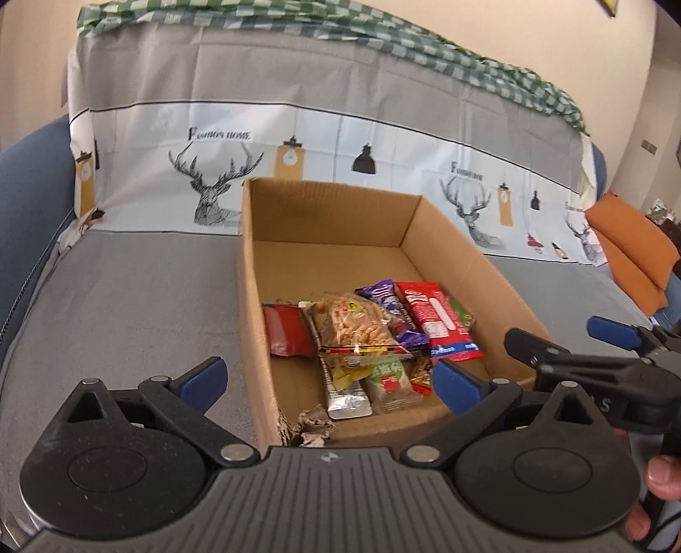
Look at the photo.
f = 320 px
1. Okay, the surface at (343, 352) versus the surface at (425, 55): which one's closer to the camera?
the surface at (343, 352)
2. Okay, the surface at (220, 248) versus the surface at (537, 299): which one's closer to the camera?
the surface at (220, 248)
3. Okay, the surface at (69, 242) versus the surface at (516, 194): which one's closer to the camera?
the surface at (69, 242)
